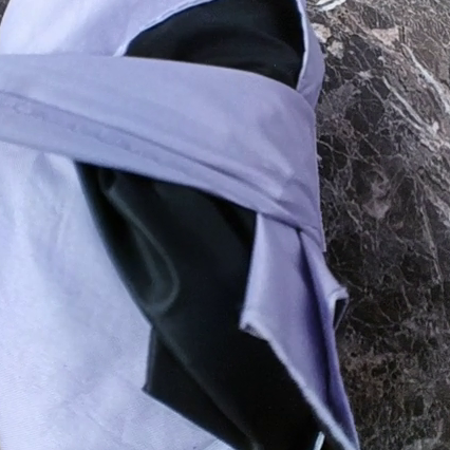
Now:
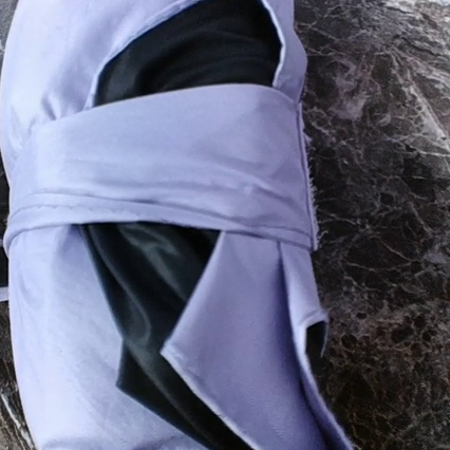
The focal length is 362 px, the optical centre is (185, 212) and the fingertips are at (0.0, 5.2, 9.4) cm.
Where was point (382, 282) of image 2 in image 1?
[372, 335]
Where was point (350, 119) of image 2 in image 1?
[375, 218]
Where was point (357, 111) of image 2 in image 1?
[381, 213]
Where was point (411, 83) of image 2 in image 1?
[422, 205]
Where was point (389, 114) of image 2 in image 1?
[402, 222]
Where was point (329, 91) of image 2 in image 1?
[365, 191]
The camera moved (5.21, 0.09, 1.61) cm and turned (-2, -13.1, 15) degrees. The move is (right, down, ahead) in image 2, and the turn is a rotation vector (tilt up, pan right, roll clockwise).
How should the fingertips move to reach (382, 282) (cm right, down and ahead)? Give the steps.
In image 1: (372, 335)
Lens distortion: too large to triangulate
Estimated depth ≈ 8.1 cm
Right of the camera ≈ 5.0 cm
Down from the camera ≈ 1.8 cm
Offset = (right, down, depth) - fingertips = (5.0, 1.8, 8.1) - (0.0, 5.2, 9.4) = (5.0, -3.4, -1.3) cm
Between the fingers? no
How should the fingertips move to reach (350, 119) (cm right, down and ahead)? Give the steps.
In image 1: (375, 218)
Lens distortion: too large to triangulate
Estimated depth ≈ 9.1 cm
Right of the camera ≈ 4.5 cm
Down from the camera ≈ -2.5 cm
Offset = (right, down, depth) - fingertips = (4.5, -2.5, 9.1) - (0.0, 5.2, 9.4) = (4.5, -7.7, -0.3) cm
Between the fingers? no
